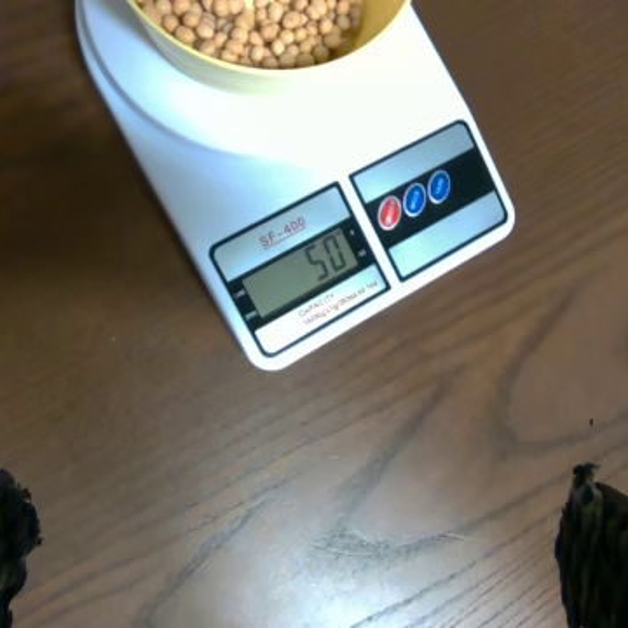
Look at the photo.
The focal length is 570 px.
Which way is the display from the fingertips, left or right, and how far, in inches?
right by 0.4 in
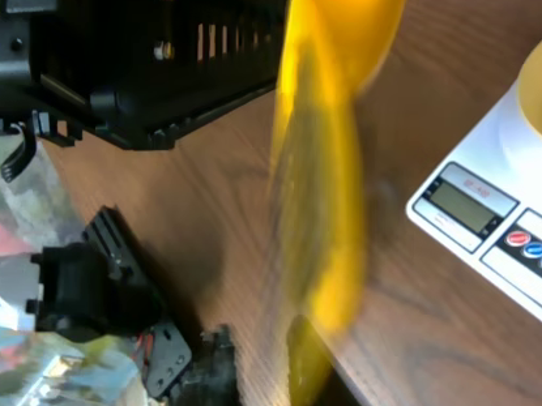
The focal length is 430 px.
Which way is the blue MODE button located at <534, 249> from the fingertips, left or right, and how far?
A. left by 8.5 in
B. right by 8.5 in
B
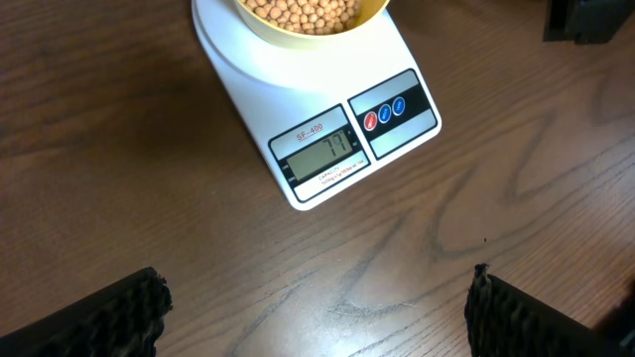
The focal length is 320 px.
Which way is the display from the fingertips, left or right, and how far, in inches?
right by 0.4 in
